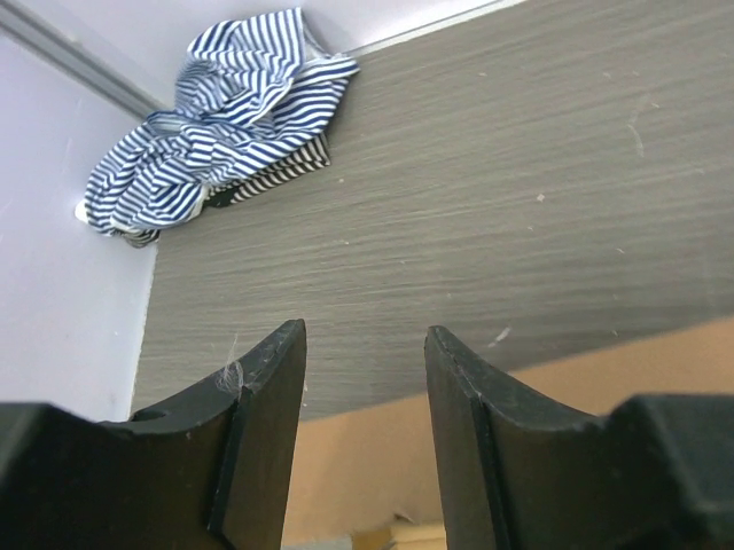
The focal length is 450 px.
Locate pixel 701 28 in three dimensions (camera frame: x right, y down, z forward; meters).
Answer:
(0.266, -0.198, 0.354)

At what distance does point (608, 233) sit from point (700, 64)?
0.496ft

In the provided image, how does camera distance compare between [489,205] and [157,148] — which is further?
[157,148]

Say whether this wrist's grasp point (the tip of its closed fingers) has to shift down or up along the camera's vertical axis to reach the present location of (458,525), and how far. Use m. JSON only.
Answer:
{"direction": "down", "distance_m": 0.037}

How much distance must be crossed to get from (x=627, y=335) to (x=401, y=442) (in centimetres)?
19.3

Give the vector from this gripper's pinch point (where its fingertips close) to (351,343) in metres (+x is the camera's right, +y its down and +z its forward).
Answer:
(-0.013, 0.045, 0.269)

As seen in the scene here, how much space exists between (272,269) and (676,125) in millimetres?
385

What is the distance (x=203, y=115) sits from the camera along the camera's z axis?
0.519m

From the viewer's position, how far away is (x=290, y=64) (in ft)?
1.445

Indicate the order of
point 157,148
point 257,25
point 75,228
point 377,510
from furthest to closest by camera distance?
point 75,228
point 157,148
point 257,25
point 377,510

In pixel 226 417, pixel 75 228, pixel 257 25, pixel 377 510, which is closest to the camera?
pixel 226 417

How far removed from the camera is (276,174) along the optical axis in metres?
0.500

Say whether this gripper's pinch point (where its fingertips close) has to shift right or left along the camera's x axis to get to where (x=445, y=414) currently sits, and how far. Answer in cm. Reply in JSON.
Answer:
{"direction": "right", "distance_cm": 2.1}

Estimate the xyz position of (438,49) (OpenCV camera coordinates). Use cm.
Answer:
(7.4, -23.7, 46.5)

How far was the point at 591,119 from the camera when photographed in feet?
1.226

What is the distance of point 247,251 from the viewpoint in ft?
1.665

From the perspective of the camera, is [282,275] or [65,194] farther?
[65,194]

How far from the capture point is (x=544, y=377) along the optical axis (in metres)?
0.338

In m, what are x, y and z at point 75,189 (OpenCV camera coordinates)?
(-0.363, -0.109, 0.552)

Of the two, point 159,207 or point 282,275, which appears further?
point 159,207

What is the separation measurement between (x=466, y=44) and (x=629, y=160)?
0.205m

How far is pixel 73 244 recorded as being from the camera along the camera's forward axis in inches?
21.43

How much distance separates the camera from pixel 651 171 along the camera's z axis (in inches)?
13.48

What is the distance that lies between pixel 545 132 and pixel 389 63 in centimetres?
19.7

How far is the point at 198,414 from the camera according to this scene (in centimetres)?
7.5

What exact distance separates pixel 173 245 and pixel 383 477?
38.3 centimetres

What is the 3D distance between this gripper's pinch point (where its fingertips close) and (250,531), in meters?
0.075
